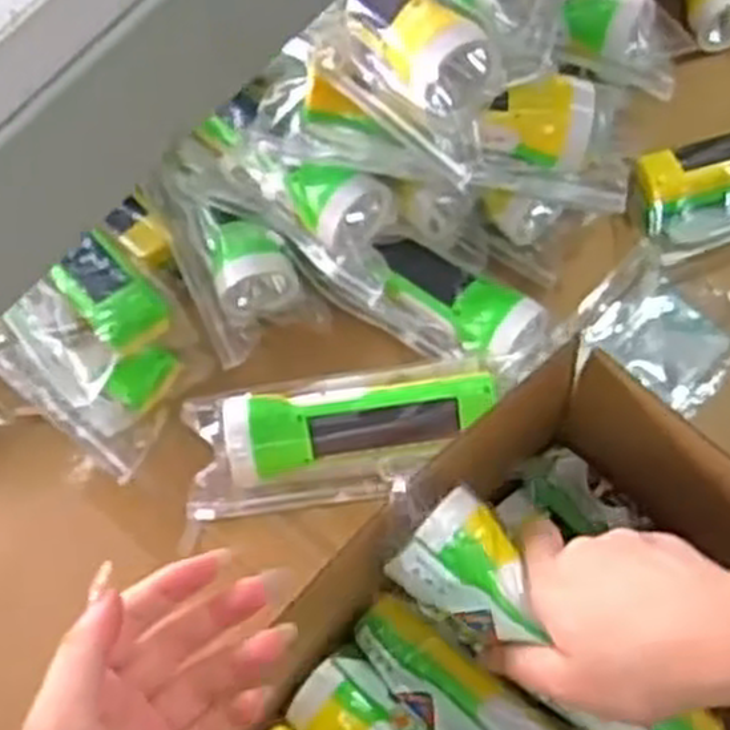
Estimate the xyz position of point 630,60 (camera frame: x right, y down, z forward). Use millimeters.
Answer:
(170, -190, 682)

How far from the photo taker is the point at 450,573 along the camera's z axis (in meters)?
0.471

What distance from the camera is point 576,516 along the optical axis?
0.596 metres

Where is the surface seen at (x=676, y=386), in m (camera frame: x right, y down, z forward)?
(0.207, 0.016, 0.693)

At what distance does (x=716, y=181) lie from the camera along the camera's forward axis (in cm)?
70.8

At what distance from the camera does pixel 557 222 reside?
710 mm

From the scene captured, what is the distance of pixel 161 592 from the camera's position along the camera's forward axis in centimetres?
40.5

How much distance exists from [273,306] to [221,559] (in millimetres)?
323

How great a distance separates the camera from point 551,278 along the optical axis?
2.294ft

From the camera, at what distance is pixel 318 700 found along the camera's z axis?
528 mm

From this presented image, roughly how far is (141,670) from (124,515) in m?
0.312

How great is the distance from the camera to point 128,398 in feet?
2.268

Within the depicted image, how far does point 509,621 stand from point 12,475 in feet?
1.246

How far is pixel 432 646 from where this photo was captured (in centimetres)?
53.7

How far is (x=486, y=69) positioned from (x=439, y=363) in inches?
6.95

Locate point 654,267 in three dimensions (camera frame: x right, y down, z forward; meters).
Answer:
(0.191, -0.062, 0.692)
